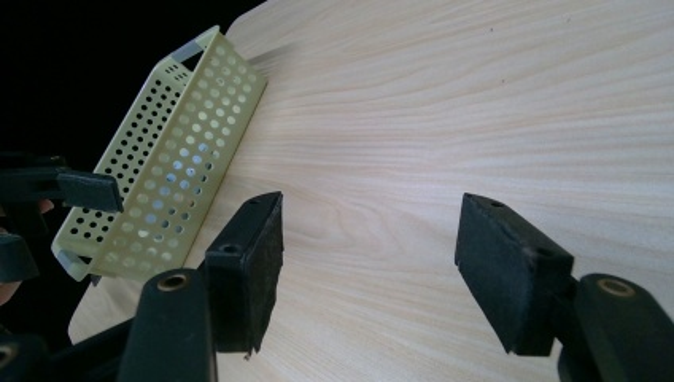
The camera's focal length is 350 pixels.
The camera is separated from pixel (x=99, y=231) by 47.3 centimeters.
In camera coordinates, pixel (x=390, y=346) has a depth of 18.5 centimeters.
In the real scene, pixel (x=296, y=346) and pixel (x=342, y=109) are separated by 19.4 centimeters, point to point.
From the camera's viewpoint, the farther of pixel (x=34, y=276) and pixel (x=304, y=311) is pixel (x=304, y=311).
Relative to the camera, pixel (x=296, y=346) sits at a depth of 22.7 centimeters.
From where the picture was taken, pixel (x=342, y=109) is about 30.5 centimeters away.
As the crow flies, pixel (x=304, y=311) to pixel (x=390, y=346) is 7.1 centimeters.
